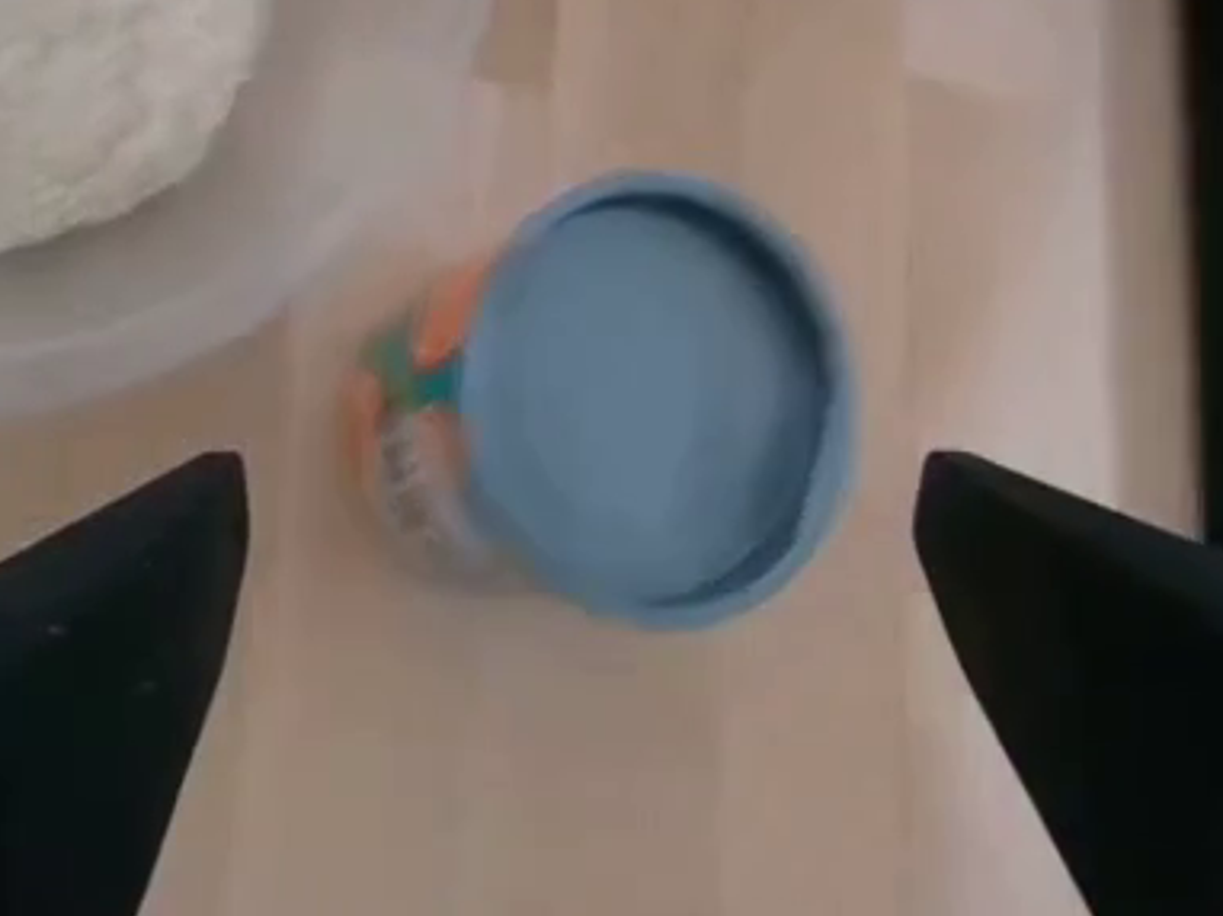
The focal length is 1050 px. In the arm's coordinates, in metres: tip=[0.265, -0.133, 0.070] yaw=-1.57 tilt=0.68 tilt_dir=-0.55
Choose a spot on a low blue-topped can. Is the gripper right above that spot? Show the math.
Low blue-topped can: pixel (600, 395)
Where the gripper would land: (464, 530)
Offset right in the picture ≈ 0.016 m
Offset up in the picture ≈ 0.019 m
Picture right, in the arm's axes = (cos(yaw), sin(yaw)) = (cos(-1.57), sin(-1.57)) = (0.001, -1.000)
Picture up, in the arm's axes = (-sin(yaw), cos(yaw)) = (1.000, 0.001)
Move = offset right × picture right + offset up × picture up = 0.016 × (0.001, -1.000) + 0.019 × (1.000, 0.001) = (0.019, -0.016) m
Target = tip + move = (0.265, -0.133) + (0.019, -0.016) = (0.284, -0.149) m
Length of the move = √(0.019² + (-0.016)²) = 0.025 m
Lined up (within 0.02 m)? 0.025 ≥ 0.02, so no
